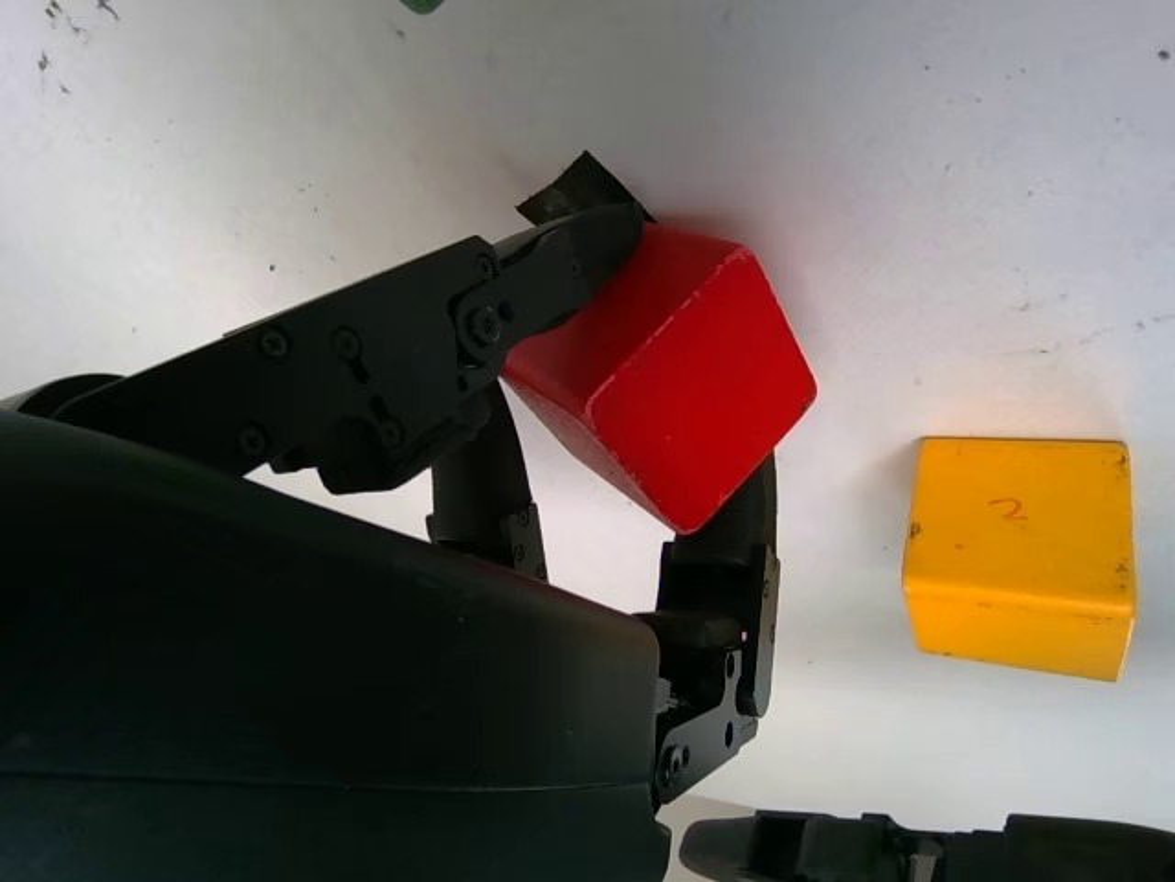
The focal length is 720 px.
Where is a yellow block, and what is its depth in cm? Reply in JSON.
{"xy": [1018, 570], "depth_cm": 16.5}
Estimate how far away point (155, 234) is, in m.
0.254
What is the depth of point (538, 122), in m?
0.161
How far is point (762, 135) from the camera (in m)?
0.145
